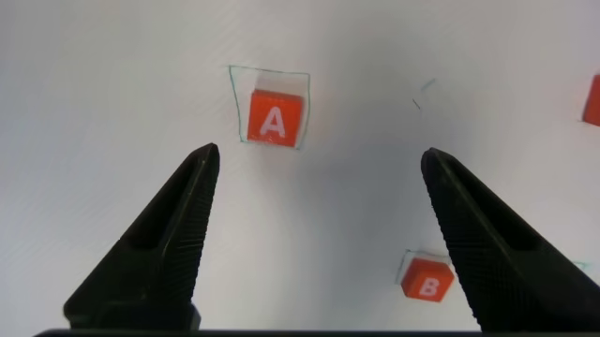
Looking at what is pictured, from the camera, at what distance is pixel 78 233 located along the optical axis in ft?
0.76

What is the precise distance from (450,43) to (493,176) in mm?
100

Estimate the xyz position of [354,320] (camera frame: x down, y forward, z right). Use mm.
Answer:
(139, 274, 55)

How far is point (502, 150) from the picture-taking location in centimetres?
20.5

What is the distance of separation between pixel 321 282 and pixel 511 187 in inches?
6.36

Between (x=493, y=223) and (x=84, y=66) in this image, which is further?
(x=84, y=66)

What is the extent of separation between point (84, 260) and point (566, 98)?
366mm

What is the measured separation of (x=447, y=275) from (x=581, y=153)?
0.411 ft

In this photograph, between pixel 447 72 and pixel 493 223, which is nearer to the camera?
pixel 493 223

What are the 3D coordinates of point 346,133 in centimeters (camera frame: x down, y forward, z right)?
(-2.2, 20.0, 3.4)

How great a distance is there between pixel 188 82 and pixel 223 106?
0.98 inches

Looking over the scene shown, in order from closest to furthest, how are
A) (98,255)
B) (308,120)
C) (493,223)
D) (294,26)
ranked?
(493,223) → (294,26) → (308,120) → (98,255)

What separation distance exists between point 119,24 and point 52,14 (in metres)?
0.04

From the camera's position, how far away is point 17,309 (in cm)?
26.5

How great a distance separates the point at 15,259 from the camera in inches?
9.56

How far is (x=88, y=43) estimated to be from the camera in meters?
0.18

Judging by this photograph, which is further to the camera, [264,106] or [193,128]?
[193,128]

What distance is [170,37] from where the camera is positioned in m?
0.18

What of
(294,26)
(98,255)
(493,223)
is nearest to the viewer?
(493,223)

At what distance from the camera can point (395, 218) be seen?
0.746 ft

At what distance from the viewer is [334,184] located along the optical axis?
0.706 ft

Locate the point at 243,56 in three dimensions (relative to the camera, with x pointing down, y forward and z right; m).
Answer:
(-0.066, 0.180, -0.030)

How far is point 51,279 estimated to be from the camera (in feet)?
0.82
